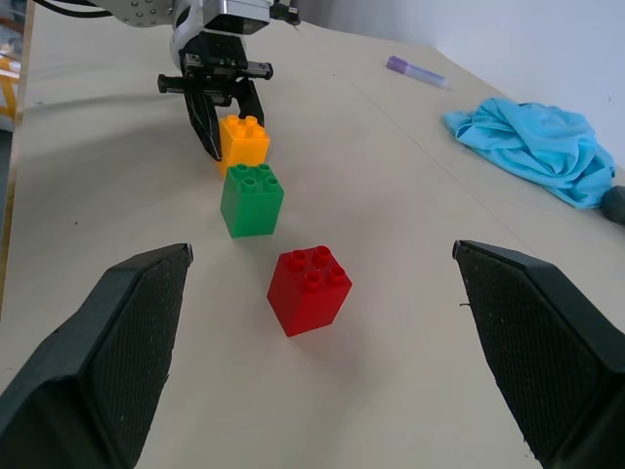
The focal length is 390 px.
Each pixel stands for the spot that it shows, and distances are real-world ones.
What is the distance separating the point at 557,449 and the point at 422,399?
0.156 metres

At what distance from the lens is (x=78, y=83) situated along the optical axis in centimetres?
35.9

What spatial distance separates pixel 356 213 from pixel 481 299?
9.39 inches

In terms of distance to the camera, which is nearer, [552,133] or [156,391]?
[156,391]

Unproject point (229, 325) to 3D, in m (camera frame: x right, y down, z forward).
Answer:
(-0.044, 0.053, 0.213)

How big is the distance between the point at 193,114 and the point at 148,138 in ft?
0.148

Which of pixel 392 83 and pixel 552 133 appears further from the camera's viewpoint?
pixel 392 83

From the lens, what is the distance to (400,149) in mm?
453

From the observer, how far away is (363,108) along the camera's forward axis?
0.514 m

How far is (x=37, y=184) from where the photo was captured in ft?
0.828

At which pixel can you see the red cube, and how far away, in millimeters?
(310,287), 199 millimeters

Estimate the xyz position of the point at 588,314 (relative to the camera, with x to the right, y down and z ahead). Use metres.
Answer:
(0.047, 0.014, 0.064)

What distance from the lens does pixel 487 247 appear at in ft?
0.295

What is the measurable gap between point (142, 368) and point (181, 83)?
297 mm

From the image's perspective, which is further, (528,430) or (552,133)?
(552,133)

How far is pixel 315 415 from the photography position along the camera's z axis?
0.189 metres

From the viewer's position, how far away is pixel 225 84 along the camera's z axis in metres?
0.333

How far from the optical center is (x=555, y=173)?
484 mm
